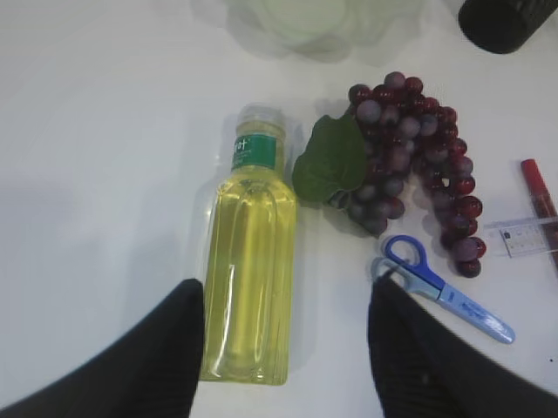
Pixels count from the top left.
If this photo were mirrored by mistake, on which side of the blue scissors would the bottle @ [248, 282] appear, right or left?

right

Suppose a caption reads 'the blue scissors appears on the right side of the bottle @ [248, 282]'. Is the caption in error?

no

